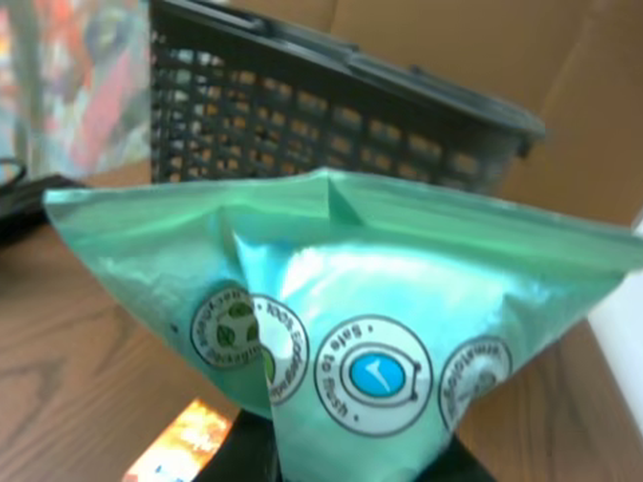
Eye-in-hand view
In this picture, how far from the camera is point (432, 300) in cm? 6.1 centimeters
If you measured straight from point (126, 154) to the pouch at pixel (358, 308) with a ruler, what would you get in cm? 109.5 centimeters
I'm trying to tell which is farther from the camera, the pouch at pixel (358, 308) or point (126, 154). Point (126, 154)
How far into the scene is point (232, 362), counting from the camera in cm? 7.2 centimeters
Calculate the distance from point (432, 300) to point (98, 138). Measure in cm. 114.7 centimeters
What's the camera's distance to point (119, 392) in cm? 35.4 centimeters
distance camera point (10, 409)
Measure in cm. 31.6 centimeters
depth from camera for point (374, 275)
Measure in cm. 6.2 centimeters
